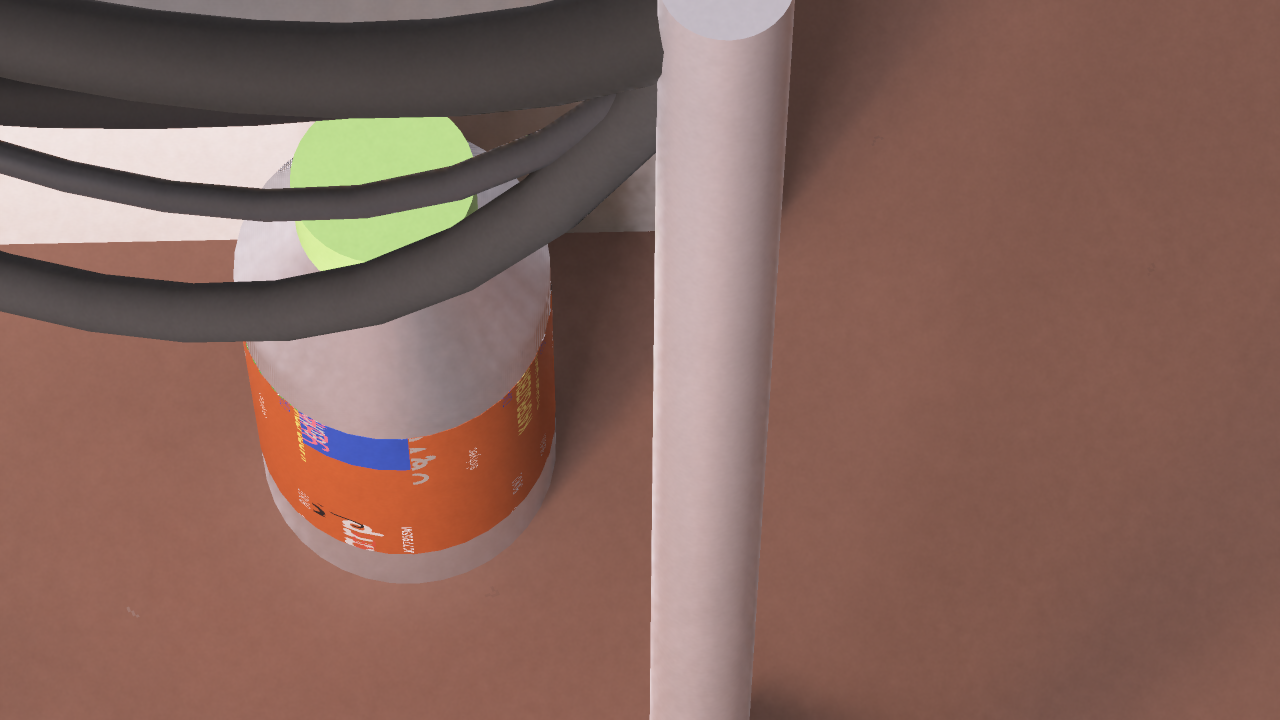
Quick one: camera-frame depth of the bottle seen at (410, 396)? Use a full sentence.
The bottle seen at (410, 396) appears at a camera distance of 88.4 centimetres.
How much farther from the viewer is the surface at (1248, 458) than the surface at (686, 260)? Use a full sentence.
The extra depth of the surface at (1248, 458) over the surface at (686, 260) is 40.4 centimetres.
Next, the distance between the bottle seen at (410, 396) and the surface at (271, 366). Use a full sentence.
Measured in 3D, the distance from the bottle seen at (410, 396) to the surface at (271, 366) is 2.5 centimetres.
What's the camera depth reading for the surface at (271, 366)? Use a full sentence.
The camera sees the surface at (271, 366) at a depth of 89.0 centimetres.
